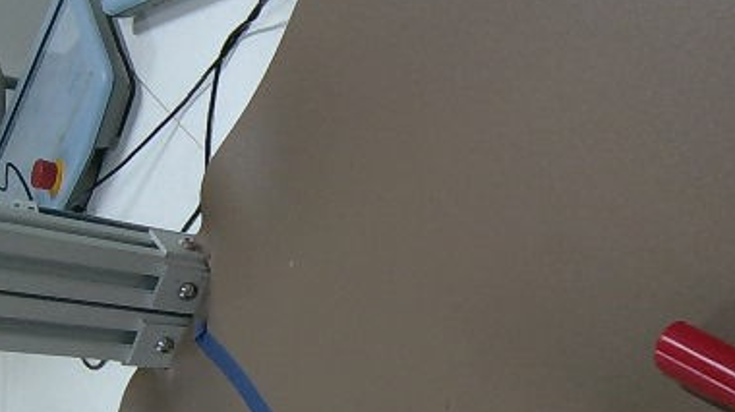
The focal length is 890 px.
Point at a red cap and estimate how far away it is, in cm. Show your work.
Pixel: (712, 368)
Edge pixels: (693, 391), (718, 339)
Size in pixels = sqrt((718 - 693)**2 + (391 - 339)**2) = 58 px
True size ~ 1.6 cm
Depth = focal length * true size / size in pixels = 890 * 1.6 / 58 = 24.6 cm
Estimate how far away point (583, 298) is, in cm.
29.0
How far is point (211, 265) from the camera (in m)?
0.466
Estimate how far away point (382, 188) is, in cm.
37.5
